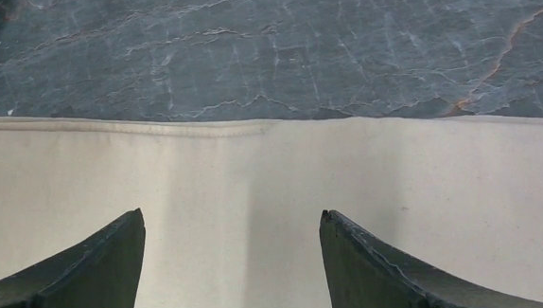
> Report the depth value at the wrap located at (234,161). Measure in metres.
0.255 m
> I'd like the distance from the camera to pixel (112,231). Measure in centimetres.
11.2 cm
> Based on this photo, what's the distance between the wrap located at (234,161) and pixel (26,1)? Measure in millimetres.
231 mm
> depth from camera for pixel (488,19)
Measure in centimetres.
26.6 cm
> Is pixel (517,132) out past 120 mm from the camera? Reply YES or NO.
YES
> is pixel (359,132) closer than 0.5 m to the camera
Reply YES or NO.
YES
